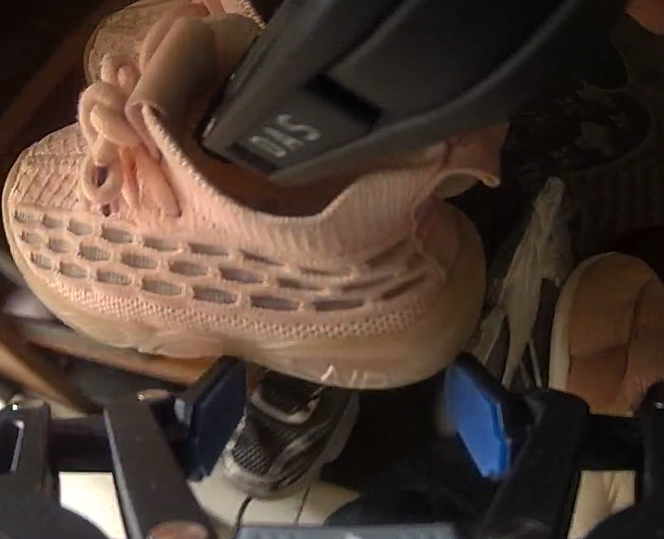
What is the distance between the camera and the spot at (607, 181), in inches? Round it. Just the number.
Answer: 23
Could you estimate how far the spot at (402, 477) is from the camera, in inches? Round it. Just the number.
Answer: 17
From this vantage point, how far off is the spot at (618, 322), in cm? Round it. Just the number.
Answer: 39
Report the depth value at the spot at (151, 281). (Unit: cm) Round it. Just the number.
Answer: 14
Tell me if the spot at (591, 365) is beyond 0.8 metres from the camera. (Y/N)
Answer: N
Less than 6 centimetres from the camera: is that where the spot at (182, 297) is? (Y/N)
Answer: N
